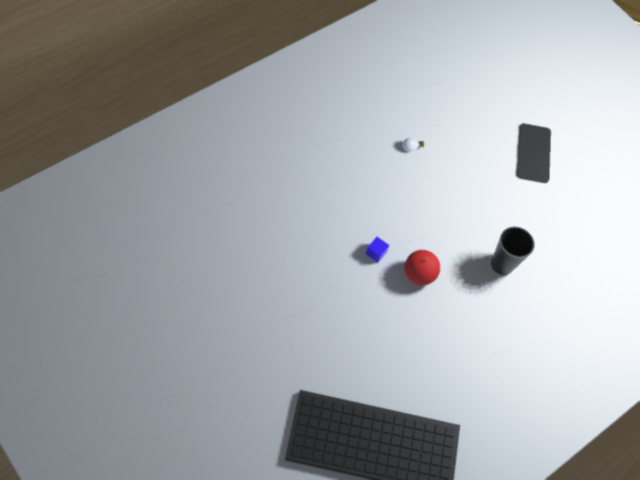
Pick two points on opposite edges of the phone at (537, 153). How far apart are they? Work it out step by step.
Real size ~ 7.1 cm
Edge pixels: (518, 152), (550, 154)
Size in the image = sqrt((550 - 518)**2 + (154 - 152)**2) = 32 px
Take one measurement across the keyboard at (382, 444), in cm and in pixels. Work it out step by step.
Real size ~ 29.8 cm
Edge pixels: (292, 424), (455, 461)
Size in the image = sqrt((455 - 292)**2 + (461 - 424)**2) = 167 px
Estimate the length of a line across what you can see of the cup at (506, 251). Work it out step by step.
Real size ~ 10.1 cm
Edge pixels: (492, 267), (527, 231)
Size in the image = sqrt((527 - 492)**2 + (267 - 231)**2) = 50 px
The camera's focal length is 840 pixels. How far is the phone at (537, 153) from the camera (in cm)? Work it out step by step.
Distance from the camera = focal length * real size / size in the image = 840 * 7.1 / 32 = 186.4 cm
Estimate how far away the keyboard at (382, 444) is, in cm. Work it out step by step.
Distance from the camera = focal length * real size / size in the image = 840 * 29.8 / 167 = 149.9 cm
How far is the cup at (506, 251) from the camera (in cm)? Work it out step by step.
Distance from the camera = focal length * real size / size in the image = 840 * 10.1 / 50 = 169.7 cm
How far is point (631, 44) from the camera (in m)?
2.019
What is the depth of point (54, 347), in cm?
153.8
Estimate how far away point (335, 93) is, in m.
1.867
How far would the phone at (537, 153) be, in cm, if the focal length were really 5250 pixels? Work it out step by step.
Distance from the camera = focal length * real size / size in the image = 5250 * 7.1 / 32 = 1164.8 cm
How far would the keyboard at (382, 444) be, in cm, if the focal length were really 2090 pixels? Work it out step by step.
Distance from the camera = focal length * real size / size in the image = 2090 * 29.8 / 167 = 372.9 cm
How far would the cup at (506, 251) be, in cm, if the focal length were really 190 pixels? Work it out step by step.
Distance from the camera = focal length * real size / size in the image = 190 * 10.1 / 50 = 38.4 cm
